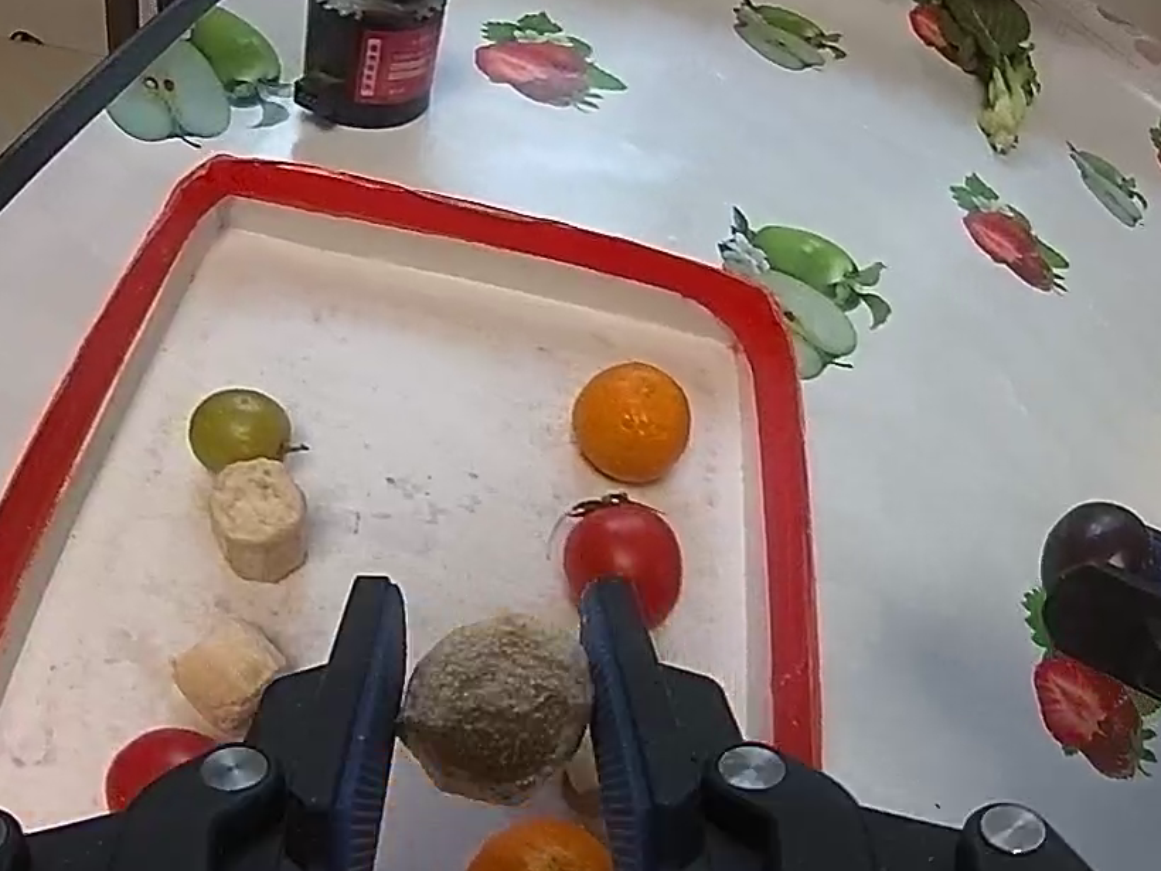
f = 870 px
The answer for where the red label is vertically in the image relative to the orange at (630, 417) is up.
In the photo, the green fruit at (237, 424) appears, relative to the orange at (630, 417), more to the left.
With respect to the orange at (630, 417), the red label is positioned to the left in the frame.
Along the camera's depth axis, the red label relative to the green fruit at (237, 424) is farther.
